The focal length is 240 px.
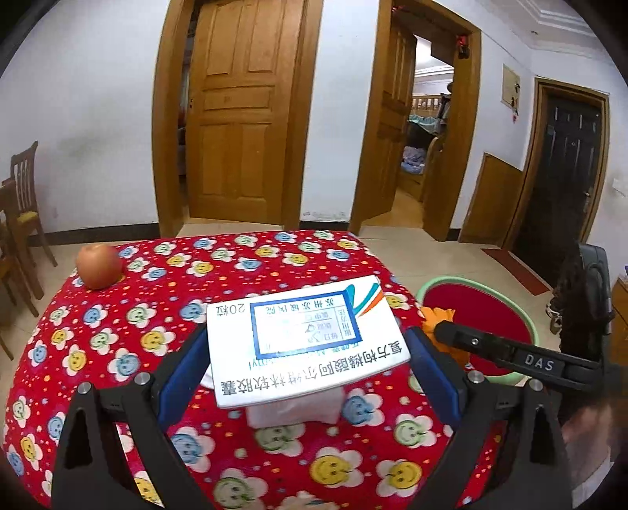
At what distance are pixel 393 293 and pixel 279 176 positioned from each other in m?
1.478

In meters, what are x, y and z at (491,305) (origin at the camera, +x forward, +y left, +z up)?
(0.378, -0.364, -0.091)

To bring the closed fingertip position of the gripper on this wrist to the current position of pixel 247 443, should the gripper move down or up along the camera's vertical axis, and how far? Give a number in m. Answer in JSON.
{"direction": "down", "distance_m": 0.103}

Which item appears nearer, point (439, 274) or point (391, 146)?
point (439, 274)

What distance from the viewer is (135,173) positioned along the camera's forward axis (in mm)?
1189

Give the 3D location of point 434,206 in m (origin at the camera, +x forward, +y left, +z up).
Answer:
(2.005, -1.150, 0.498)

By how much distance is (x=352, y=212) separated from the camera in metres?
1.655

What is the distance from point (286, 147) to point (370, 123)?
57.2cm

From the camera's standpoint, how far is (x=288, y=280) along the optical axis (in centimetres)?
32.6

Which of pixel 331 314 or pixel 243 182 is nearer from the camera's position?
pixel 331 314

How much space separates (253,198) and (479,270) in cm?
185.1

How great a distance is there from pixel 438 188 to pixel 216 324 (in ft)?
7.467

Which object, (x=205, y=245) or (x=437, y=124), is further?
(x=437, y=124)

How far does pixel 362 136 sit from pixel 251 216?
0.995 metres

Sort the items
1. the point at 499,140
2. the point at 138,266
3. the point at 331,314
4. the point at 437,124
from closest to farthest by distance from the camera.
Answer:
the point at 331,314, the point at 138,266, the point at 499,140, the point at 437,124

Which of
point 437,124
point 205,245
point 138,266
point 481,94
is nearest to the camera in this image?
point 138,266

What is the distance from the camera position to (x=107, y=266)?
25.1 centimetres

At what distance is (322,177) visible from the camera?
148.2 centimetres

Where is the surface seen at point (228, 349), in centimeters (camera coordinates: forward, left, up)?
(9.4, 3.5, -3.8)

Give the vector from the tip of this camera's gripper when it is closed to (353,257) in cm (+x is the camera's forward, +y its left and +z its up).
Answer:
(27.0, -7.1, 3.9)

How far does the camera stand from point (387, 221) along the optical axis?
2.152m

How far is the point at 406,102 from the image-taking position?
1.795 m

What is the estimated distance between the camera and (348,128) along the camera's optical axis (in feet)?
4.358

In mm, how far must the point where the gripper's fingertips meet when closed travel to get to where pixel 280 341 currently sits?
35

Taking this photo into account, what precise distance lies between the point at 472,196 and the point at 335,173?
132.6cm

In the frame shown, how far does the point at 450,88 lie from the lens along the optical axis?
161.5 cm

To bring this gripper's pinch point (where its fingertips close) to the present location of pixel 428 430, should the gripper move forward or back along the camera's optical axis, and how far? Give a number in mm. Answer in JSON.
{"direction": "forward", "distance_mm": 22}
